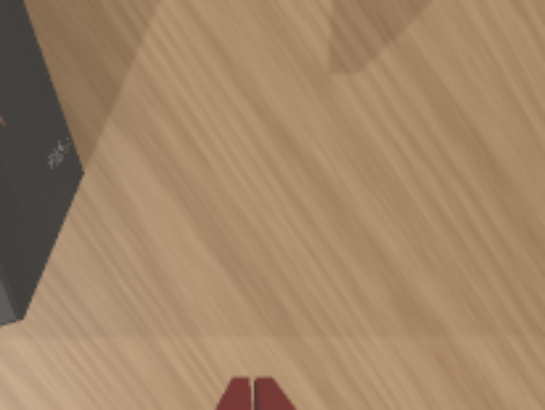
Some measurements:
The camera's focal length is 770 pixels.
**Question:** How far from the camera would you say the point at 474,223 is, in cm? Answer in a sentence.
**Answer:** In this image, the depth of the point at 474,223 is roughly 22.9 centimeters.

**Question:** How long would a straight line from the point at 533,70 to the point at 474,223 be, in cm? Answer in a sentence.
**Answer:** A straight line from the point at 533,70 to the point at 474,223 would be 4.6 centimeters long.

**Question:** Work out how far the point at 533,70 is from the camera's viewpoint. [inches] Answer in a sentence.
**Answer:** In this image, the depth of the point at 533,70 is roughly 8.5 inches.

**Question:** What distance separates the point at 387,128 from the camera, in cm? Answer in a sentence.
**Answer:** The point at 387,128 is at a depth of 21.7 centimeters.

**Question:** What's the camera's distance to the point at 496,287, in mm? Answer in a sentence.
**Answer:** The point at 496,287 sits 237 millimeters from the camera.

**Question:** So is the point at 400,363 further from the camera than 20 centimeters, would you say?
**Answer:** yes

